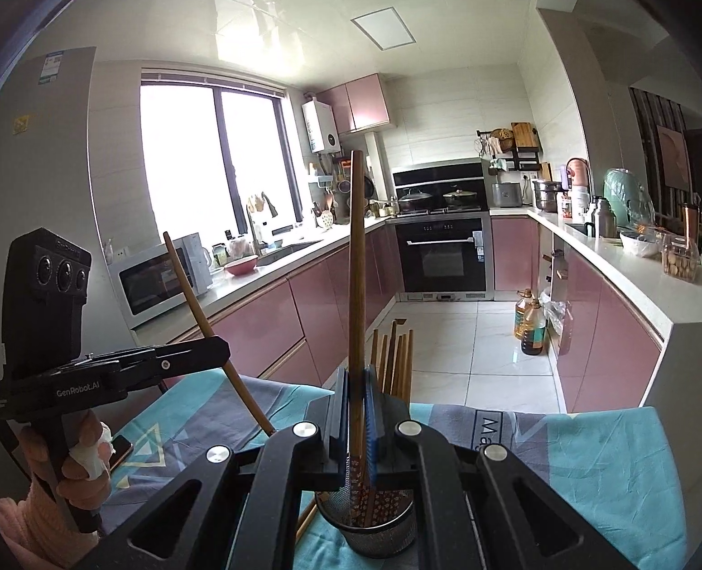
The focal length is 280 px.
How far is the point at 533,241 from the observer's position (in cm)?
184.7

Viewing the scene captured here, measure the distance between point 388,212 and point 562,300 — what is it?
1.815 metres

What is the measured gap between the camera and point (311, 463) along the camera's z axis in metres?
0.064

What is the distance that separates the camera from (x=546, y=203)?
5.023 ft

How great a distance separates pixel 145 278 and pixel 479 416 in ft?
3.497

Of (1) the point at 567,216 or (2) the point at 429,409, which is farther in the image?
(1) the point at 567,216

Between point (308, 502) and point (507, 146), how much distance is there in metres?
2.859

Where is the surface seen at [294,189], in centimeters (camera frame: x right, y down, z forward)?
(-51.3, -88.0, 241.3)

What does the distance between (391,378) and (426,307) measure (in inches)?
89.23

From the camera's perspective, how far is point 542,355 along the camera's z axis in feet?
4.566

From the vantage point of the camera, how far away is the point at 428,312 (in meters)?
2.309

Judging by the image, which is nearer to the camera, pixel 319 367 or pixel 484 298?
pixel 319 367

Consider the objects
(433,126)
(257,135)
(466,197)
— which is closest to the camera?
(257,135)

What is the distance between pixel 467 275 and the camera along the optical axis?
2265 mm

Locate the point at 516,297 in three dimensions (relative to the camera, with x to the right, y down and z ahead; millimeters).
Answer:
(1431, 85, 2113)

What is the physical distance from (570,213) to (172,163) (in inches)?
94.89

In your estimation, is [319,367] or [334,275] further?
[334,275]

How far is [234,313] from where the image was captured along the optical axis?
97.3 centimetres

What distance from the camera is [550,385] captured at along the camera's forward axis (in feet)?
3.749

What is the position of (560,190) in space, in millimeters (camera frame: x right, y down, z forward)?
(1390, -667, 1396)

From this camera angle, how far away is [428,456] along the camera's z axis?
0.206 feet

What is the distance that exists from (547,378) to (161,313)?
74.63 inches

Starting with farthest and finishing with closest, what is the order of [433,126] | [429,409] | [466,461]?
[433,126] > [429,409] > [466,461]
